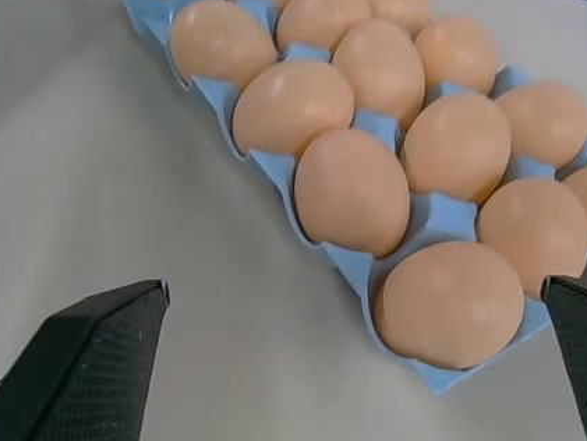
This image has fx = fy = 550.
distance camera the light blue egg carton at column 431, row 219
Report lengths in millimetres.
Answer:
199 millimetres
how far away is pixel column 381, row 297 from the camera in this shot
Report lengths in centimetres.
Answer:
18.2 centimetres
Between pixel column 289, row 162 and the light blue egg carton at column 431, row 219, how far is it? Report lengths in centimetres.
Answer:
5.7 centimetres
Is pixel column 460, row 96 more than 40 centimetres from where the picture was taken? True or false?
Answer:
false
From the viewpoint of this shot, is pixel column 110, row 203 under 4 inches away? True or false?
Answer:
false
